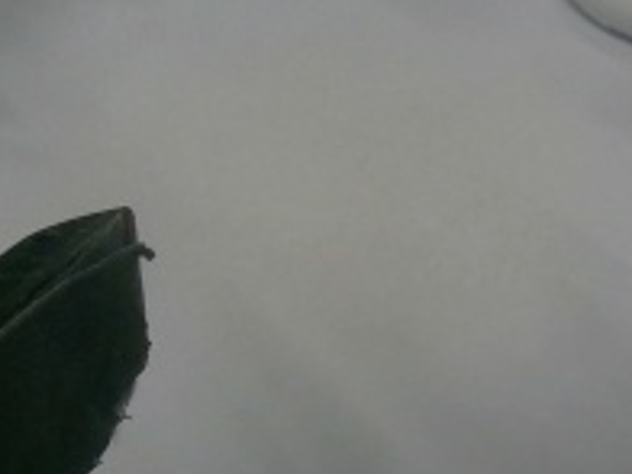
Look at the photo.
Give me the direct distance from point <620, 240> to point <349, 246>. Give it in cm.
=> 8.5
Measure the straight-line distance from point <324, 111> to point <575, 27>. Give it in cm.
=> 11.8
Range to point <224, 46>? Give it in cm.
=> 30.1
